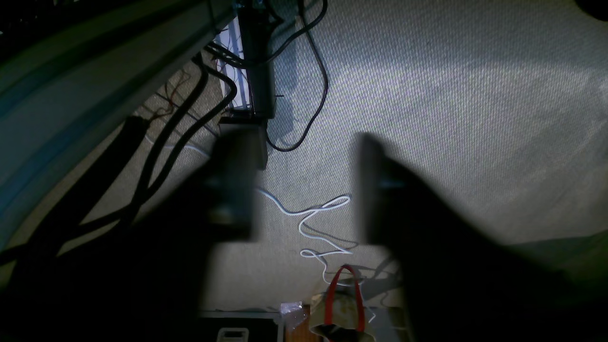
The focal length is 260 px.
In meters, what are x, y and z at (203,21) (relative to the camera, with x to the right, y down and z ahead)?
(-0.114, -0.169, 0.293)

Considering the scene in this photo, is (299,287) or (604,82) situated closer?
(604,82)

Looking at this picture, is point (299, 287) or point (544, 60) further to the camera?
point (299, 287)

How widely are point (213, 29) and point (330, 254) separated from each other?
2.988 feet

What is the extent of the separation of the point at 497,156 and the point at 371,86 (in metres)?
0.444

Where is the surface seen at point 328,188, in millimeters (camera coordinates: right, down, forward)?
(77, 53, 819)

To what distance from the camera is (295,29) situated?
514 millimetres

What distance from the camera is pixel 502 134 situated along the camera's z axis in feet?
2.247

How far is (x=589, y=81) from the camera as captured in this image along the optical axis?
23.20 inches

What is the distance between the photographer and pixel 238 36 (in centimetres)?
45.9

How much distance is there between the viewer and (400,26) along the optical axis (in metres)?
0.517

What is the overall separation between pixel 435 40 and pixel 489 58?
0.429ft

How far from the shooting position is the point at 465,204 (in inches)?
34.30

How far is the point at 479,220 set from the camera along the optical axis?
0.933 metres

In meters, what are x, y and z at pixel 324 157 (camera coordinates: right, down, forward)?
(0.057, -0.038, 0.737)

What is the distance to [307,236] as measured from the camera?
0.963 meters

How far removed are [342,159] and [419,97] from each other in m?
0.252

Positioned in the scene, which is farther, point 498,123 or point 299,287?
point 299,287

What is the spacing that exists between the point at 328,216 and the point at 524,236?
0.782 meters

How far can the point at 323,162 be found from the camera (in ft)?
2.454

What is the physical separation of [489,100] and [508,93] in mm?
41
